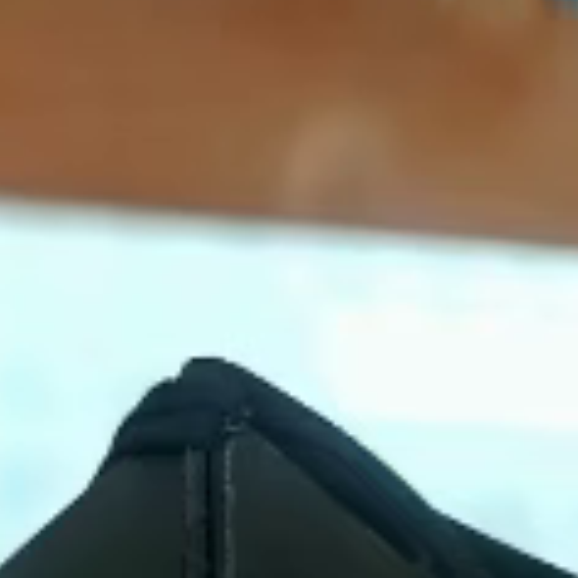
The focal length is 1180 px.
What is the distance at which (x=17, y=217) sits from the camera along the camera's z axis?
82.7 centimetres

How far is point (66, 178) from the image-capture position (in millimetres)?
863

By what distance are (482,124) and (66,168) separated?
0.362 m

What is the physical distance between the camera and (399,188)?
0.938 m

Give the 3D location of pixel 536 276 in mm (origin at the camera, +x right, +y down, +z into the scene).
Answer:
(189, -10, 916)

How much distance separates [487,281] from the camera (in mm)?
902

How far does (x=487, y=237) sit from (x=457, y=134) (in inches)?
4.38

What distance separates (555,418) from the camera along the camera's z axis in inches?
32.84

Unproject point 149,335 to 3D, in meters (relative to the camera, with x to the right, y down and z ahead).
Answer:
(-0.094, 0.031, 0.787)

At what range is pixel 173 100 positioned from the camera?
0.943 m

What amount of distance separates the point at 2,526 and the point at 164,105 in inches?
15.48

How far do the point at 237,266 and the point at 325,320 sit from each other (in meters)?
0.074

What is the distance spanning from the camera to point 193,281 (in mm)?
828

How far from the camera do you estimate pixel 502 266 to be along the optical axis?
2.998ft

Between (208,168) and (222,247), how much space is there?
8.0 centimetres

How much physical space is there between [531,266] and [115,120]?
0.343 metres

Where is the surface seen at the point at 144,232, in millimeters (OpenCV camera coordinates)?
(-104, -41, 846)

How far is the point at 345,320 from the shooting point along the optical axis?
84.4 cm
